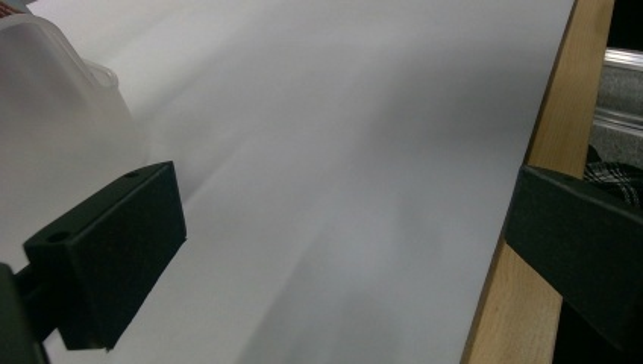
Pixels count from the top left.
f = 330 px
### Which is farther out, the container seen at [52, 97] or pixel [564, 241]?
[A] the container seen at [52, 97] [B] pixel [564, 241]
A

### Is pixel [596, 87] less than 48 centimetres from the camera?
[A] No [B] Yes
B

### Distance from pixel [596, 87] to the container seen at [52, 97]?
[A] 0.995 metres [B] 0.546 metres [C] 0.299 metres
C

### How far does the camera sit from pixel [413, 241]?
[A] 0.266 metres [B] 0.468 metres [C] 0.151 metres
C

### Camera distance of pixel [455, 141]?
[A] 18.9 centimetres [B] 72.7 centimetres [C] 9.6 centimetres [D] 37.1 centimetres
A

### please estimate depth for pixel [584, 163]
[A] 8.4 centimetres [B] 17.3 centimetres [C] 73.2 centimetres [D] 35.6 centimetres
B

